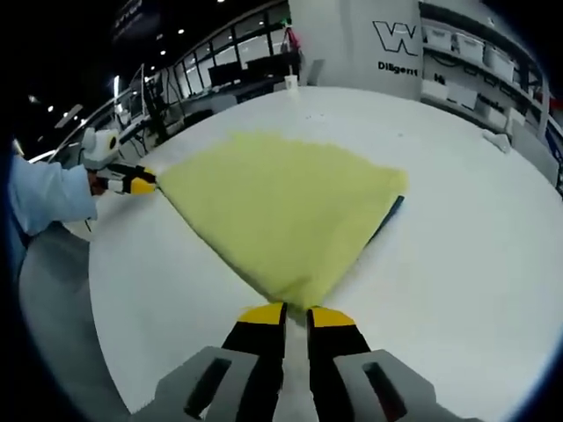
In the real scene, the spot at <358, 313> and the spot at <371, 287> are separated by 0.02 m, point to point.
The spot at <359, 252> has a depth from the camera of 0.14 m.
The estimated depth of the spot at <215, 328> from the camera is 0.12 m.
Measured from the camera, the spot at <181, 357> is 0.10 m away.
